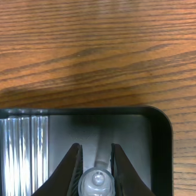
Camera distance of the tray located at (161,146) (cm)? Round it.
17 centimetres
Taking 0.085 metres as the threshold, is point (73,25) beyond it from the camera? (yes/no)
yes
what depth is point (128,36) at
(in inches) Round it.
8 inches
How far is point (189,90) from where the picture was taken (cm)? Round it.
19 centimetres
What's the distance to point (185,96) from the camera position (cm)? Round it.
19 centimetres
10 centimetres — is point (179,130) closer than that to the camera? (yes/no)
no
